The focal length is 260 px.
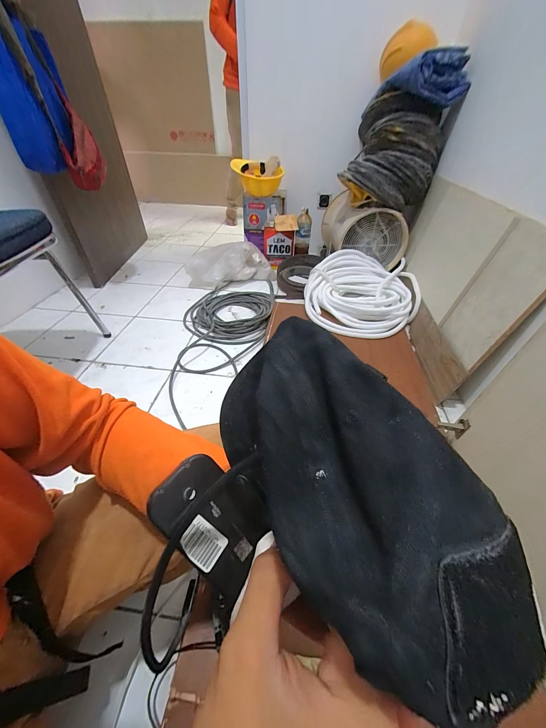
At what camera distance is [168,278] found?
150.0 cm

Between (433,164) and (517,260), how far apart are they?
66.2 cm

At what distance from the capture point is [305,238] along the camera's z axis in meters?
1.51

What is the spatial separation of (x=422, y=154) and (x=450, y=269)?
45.3cm

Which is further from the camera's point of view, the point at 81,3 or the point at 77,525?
the point at 81,3

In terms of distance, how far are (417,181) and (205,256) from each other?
40.67 inches

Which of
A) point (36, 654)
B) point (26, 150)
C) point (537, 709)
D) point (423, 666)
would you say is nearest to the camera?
point (423, 666)

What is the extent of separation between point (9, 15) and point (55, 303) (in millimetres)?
963

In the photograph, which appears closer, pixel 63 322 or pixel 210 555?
pixel 210 555

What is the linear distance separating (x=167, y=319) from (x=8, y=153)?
901mm

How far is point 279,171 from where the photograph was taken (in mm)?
1367

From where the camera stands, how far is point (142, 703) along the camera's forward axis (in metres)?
0.40

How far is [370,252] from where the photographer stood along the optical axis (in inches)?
51.93

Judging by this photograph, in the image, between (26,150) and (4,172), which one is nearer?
(26,150)

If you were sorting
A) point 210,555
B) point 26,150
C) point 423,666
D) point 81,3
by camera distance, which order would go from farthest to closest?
point 81,3 > point 26,150 > point 210,555 > point 423,666

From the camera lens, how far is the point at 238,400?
186mm

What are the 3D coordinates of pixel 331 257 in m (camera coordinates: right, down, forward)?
(0.284, -0.514, 1.265)

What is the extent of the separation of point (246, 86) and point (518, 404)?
8.976ft

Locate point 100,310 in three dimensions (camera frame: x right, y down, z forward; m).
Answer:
(-0.819, -0.255, 1.248)

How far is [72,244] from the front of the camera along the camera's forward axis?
50.56 inches

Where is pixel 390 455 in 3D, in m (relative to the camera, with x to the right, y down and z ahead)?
(0.047, 0.036, 0.105)

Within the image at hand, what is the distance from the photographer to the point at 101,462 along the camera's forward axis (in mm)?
290

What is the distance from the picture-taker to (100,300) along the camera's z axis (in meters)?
1.38
